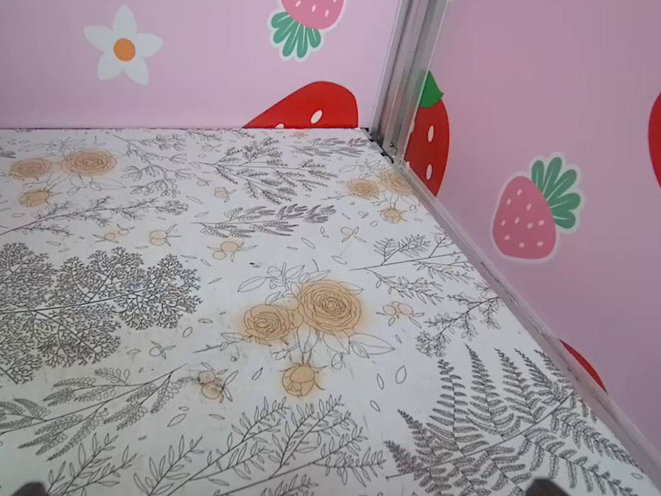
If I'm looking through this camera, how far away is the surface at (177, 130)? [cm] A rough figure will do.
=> Somewhere near 43 cm.
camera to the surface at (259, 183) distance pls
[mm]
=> Estimated at 388 mm.
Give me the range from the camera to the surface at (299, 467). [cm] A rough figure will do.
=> Its depth is about 21 cm.
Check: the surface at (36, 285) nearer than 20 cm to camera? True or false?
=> false
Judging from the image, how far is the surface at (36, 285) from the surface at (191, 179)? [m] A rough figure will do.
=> Just about 0.15 m.
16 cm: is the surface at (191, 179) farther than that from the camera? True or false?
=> true
